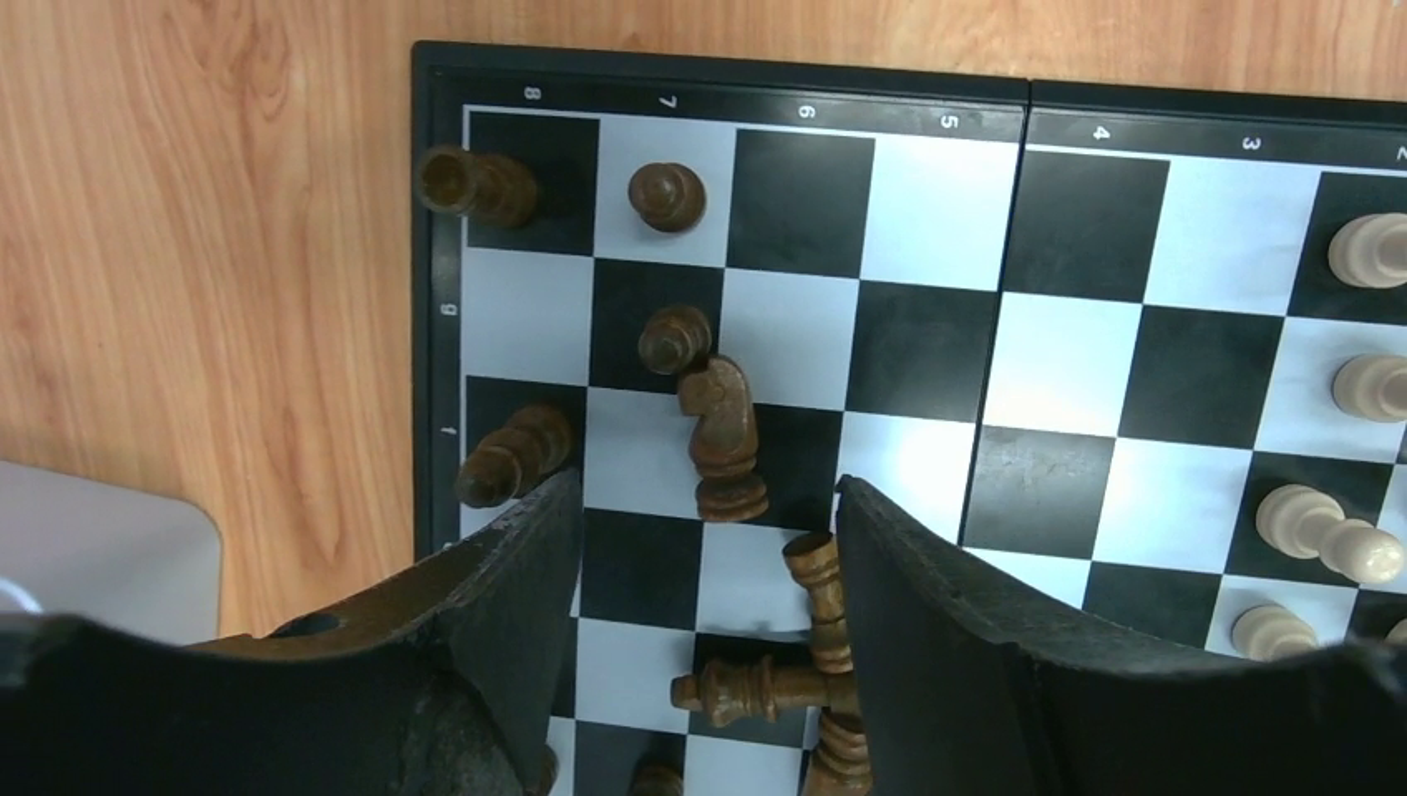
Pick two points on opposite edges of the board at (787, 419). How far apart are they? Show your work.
Physical size ≈ 22.5 cm
Edges: (417, 419), (1351, 419)
Apparent size = 1351 - 417 = 934 px
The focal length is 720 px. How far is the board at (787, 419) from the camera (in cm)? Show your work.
Depth = focal length · physical size / apparent size = 720 · 22.5 / 934 = 17.3 cm
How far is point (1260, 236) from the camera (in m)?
0.158
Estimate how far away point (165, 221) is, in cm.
19.7
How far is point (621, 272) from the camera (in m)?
0.172
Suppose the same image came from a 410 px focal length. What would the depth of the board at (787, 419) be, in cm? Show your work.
Depth = focal length · physical size / apparent size = 410 · 22.5 / 934 = 9.9 cm
